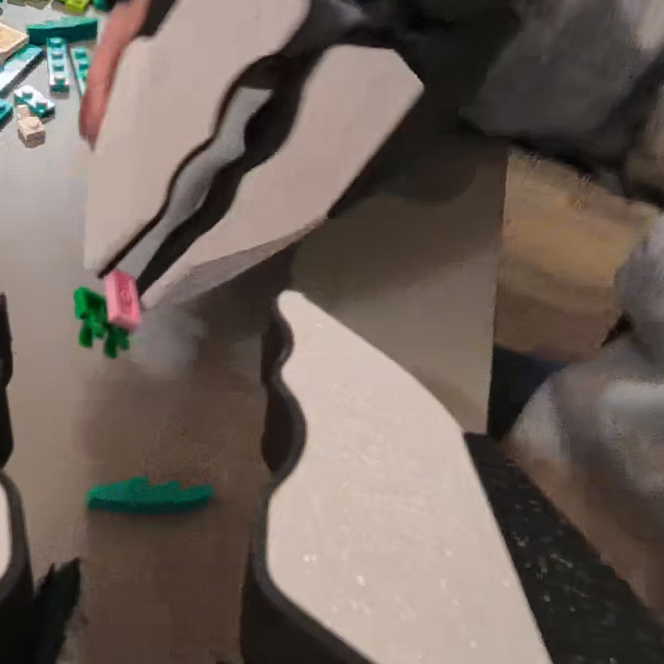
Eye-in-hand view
**Let me know the depth of pixel (320, 575). Reply in plain English.**
The picture puts pixel (320, 575) at a depth of 7.5 cm.

**How far does the camera sit from pixel (619, 514)? Reply in plain English.**
Along the camera's viewing axis, pixel (619, 514) is 26.2 cm out.

**Ranking pixel (42, 557) and pixel (3, 564) by distance from the camera, which comes out farther? Reply in plain English.**
Of pixel (42, 557) and pixel (3, 564), the more remote from the camera is pixel (42, 557).

**Could you tell me how far apart pixel (557, 39) and pixel (214, 557) really are? Reply in plain English.**
The straight-line distance between pixel (557, 39) and pixel (214, 557) is 24.2 cm.

**what is the distance from camera to pixel (557, 39) minus the distance to pixel (214, 557)
Reply in plain English.**
Relative to pixel (214, 557), pixel (557, 39) is further back by 12.9 cm.

